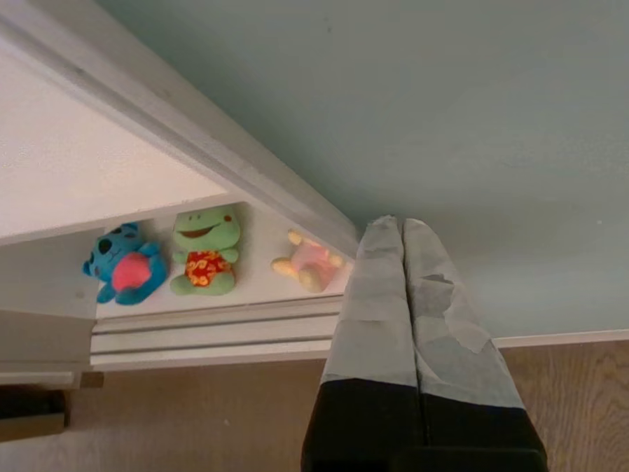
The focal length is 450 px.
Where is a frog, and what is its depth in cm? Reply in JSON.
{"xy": [206, 228], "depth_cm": 83.7}
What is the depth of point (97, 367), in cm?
96.7
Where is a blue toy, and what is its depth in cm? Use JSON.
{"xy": [126, 263], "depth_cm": 87.5}
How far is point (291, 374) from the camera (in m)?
0.892
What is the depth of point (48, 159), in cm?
41.2
